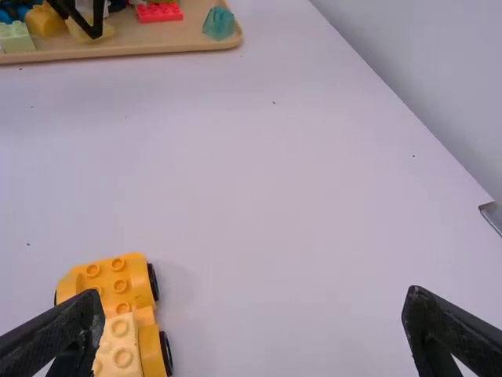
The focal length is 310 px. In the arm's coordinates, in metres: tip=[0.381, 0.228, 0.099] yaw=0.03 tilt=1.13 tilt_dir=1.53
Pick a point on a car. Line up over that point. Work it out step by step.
Car: pixel (118, 307)
Going straight down, the gripper lands at: (226, 373)
Error right in the image ≈ -0.072 m
Error up in the image ≈ 0.032 m
Image right, in the arm's axes = (cos(yaw), sin(yaw)) = (cos(0.03), sin(0.03)) = (1.000, 0.030)
Image up, in the arm's axes = (-sin(yaw), cos(yaw)) = (-0.030, 1.000)
Move = error right × image right + error up × image up = -0.072 × (1.000, 0.030) + 0.032 × (-0.030, 1.000) = (-0.073, 0.030) m
Target = tip + move = (0.381, 0.228) + (-0.073, 0.030) = (0.308, 0.258) m
Distance to move = √((-0.073)² + 0.030²) = 0.079 m
Lined up before the move (within 0.02 m)? 0.079 ≥ 0.02, so no
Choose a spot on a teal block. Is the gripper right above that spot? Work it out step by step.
Teal block: pixel (219, 23)
Going straight down, the gripper lands at: (226, 373)
Error right in the image ≈ -0.033 m
Error up in the image ≈ 0.420 m
Image right, in the arm's axes = (cos(yaw), sin(yaw)) = (cos(0.03), sin(0.03)) = (1.000, 0.030)
Image up, in the arm's axes = (-sin(yaw), cos(yaw)) = (-0.030, 1.000)
Move = error right × image right + error up × image up = -0.033 × (1.000, 0.030) + 0.420 × (-0.030, 1.000) = (-0.046, 0.419) m
Target = tip + move = (0.381, 0.228) + (-0.046, 0.419) = (0.335, 0.647) m
Distance to move = √((-0.046)² + 0.419²) = 0.422 m
Lined up (within 0.02 m)? 0.422 ≥ 0.02, so no
